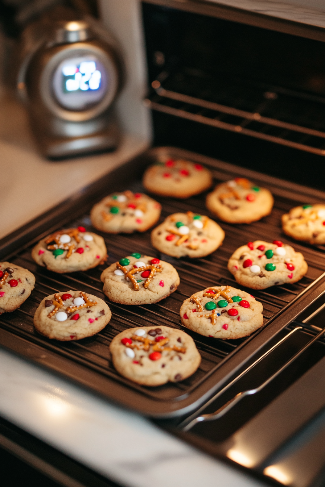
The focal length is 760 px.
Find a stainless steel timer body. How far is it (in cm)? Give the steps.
Location: (72, 87)
Edge pixels: (67, 22), (76, 155)
Size in the image = √((76 − 67)² + (155 − 22)²) = 133 px
Physical size ≈ 14.6 cm
Depth = focal length × physical size ÷ size in the image = 760 × 14.6 ÷ 133 = 83.4 cm
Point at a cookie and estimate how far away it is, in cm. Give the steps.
Location: (154, 355)
Edge pixels: (110, 352), (200, 358)
Size in the image = √((200 − 110)² + (358 − 352)²) = 90 px
Physical size ≈ 7.8 cm
Depth = focal length × physical size ÷ size in the image = 760 × 7.8 ÷ 90 = 65.9 cm
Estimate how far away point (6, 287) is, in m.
0.720
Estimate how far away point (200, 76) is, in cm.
87.8
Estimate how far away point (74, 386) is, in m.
0.655
